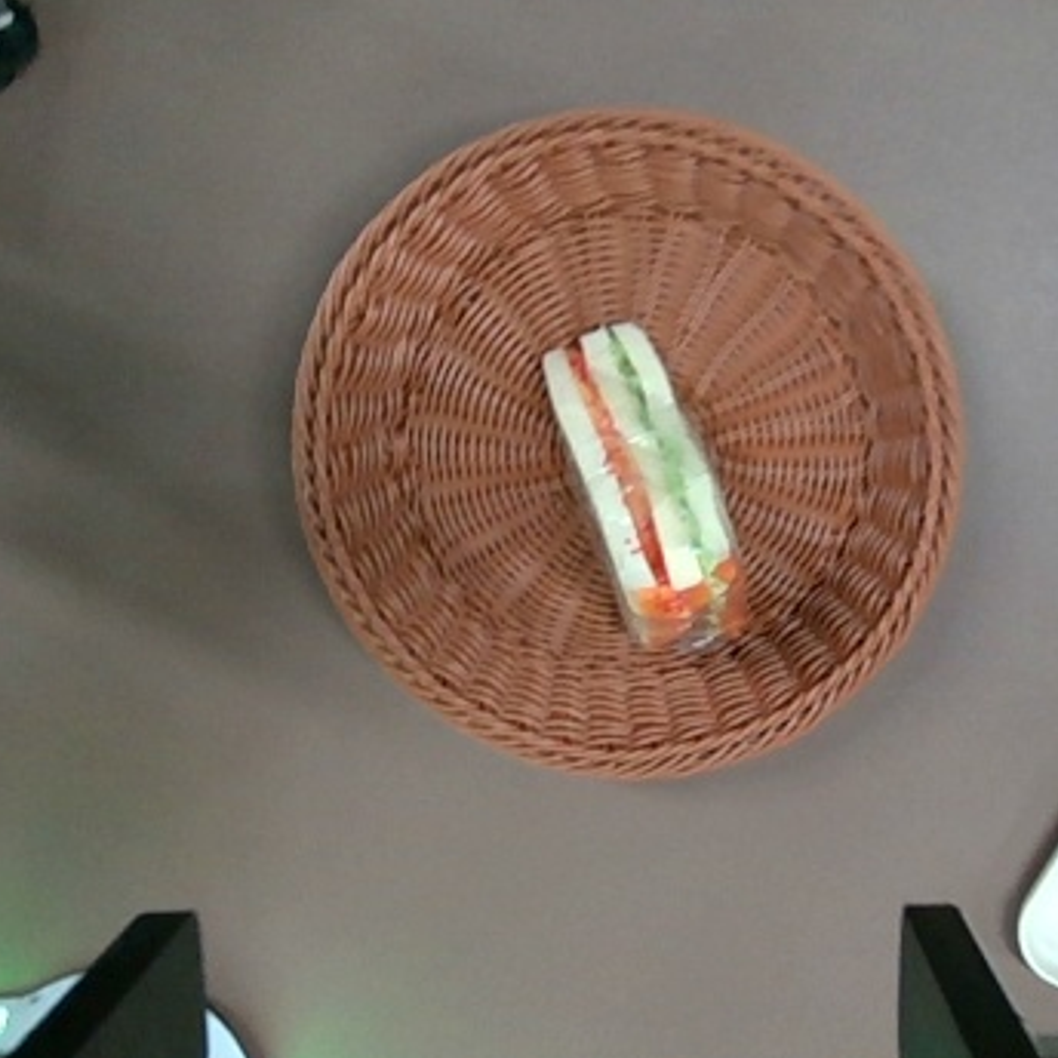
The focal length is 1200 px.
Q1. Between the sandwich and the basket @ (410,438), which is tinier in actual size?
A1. the sandwich

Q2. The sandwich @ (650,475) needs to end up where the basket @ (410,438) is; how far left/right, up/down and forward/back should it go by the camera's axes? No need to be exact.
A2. 12 cm left / 2 cm up / 9 cm forward

